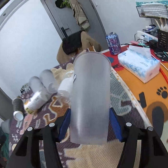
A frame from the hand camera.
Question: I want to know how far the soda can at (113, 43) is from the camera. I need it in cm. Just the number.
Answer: 32.8

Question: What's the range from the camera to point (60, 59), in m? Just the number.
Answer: 0.976

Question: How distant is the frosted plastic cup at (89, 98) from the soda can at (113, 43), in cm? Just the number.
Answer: 33.9

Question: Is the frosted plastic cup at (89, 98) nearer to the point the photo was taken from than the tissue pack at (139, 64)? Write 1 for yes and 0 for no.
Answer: 1

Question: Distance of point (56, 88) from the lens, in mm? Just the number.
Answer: 334

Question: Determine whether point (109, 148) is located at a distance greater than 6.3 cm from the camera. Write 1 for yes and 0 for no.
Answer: 1

